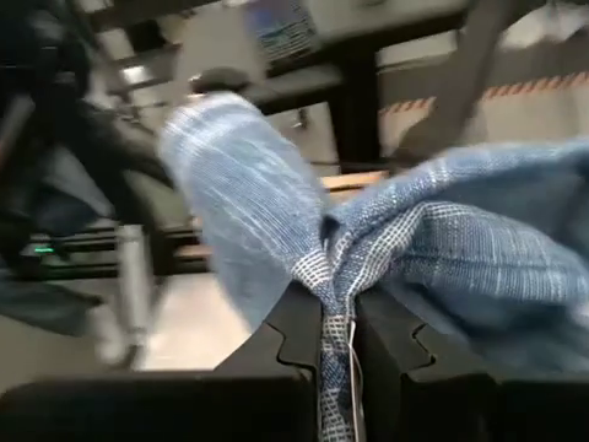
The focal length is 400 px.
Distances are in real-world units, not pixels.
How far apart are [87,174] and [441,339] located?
1.452ft

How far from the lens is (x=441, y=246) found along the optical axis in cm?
11.9

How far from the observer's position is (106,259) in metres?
0.602

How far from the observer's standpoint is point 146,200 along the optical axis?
0.490 meters

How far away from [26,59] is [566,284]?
427 millimetres

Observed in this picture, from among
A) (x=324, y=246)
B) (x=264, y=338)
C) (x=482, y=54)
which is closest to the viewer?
(x=264, y=338)

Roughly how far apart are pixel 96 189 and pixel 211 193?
0.383m

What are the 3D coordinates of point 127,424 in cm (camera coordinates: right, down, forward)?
(-1.5, 1.8, 3.5)

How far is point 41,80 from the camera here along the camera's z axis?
0.360 m

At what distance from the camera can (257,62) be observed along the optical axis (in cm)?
85.3

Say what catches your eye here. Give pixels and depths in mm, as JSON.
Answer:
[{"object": "striped shirt", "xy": [330, 281], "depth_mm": 91}]

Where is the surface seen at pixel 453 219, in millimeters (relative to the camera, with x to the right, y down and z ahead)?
(47, -1, 117)

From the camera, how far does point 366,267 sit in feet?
0.314

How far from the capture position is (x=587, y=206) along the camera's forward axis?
14.7 centimetres

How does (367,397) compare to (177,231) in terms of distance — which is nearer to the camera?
(367,397)

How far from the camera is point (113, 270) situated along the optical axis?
586 millimetres

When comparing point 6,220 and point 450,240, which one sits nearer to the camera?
point 450,240

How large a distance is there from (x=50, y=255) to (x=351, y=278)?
66.9 centimetres
